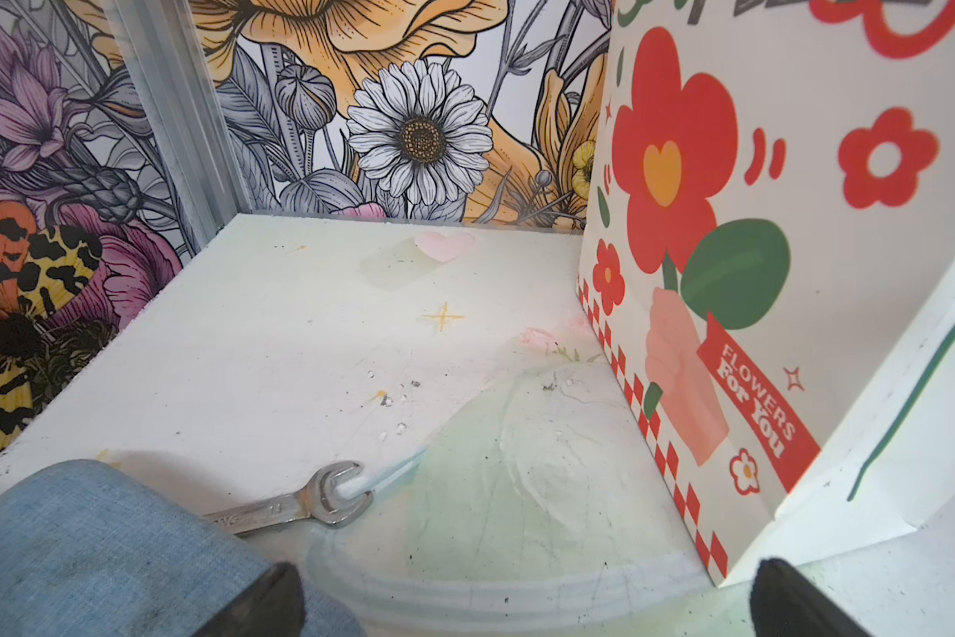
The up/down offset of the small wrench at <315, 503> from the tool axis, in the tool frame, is 77 millimetres down.
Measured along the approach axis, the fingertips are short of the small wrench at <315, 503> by 98 millimetres.
